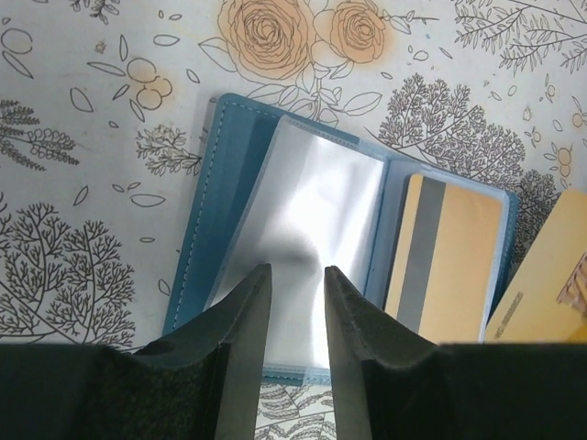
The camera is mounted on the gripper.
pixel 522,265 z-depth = 18.7 cm
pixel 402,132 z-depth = 17.8 cm
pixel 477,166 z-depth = 19.4 cm
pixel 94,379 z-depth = 3.2 cm
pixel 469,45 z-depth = 19.1 cm
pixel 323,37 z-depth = 16.3 cm
